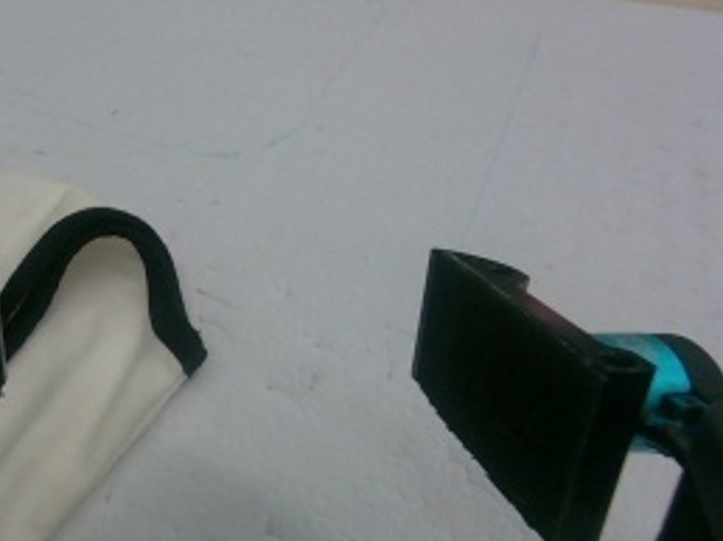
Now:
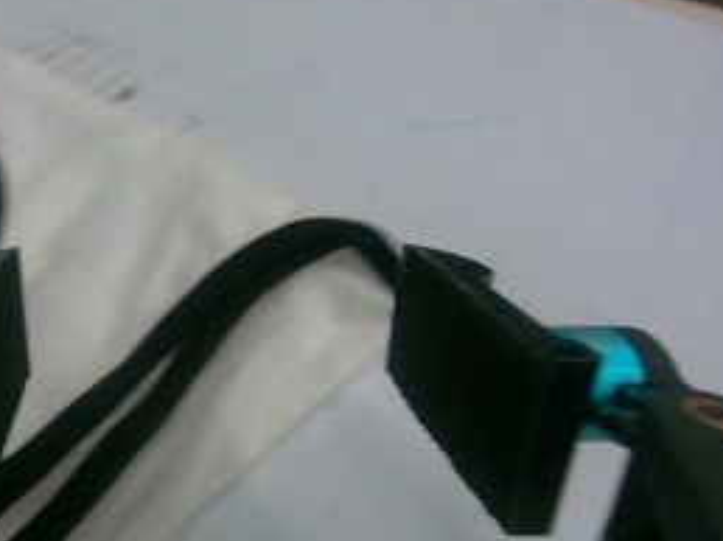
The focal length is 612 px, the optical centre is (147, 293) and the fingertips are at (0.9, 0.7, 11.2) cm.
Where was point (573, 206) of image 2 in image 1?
[378, 212]
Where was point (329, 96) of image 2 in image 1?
[135, 141]
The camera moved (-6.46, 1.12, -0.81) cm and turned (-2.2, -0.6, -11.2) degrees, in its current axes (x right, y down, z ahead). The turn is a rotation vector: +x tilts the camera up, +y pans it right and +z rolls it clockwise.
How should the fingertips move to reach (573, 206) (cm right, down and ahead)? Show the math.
In image 1: (378, 212)
Lens distortion: small
Without the rotation = (378, 212) rotated by (2.2, 0.6, 11.2) degrees = (400, 235)
Shift in x = 400 - 573 = -173 px
Pixels from centre = 400 - 147 = 253 px
Depth = (focal length · move right - pixels from centre · move ahead) / shift = (612 · (-6.46) - 253 · (-0.81)) / (-173) = (-3953.52 - (-204.93)) / (-173) = -3748.59 / (-173) = 21.7 cm
Right of the camera ≈ 15.3 cm
Down from the camera ≈ -3.1 cm
Offset = (right, down, depth) - fingertips = (15.3, -3.1, 21.7) - (0.9, 0.7, 11.2) = (14.4, -3.8, 10.5) cm
Between the fingers? no
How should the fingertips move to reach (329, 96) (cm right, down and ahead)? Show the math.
In image 1: (135, 141)
Lens distortion: small
Without the rotation = (135, 141) rotated by (2.2, 0.6, 11.2) degrees = (174, 117)
Shift in x = 174 - 329 = -155 px
Pixels from centre = 174 - 147 = 27 px
Depth = (focal length · move right - pixels from centre · move ahead) / shift = (612 · (-6.46) - 27 · (-0.81)) / (-155) = (-3953.52 - (-21.87)) / (-155) = -3931.65 / (-155) = 25.4 cm
Right of the camera = (x - centre x) · depth / focal length = (329 - 147) · 25.4 / 612 = 7.6 cm
Down from the camera = (y - centre y) · depth / focal length = (96 - 293) · 25.4 / 612 = -8.2 cm
Offset = (right, down, depth) - fingertips = (7.6, -8.2, 25.4) - (0.9, 0.7, 11.2) = (6.7, -8.9, 14.2) cm
Between the fingers? no
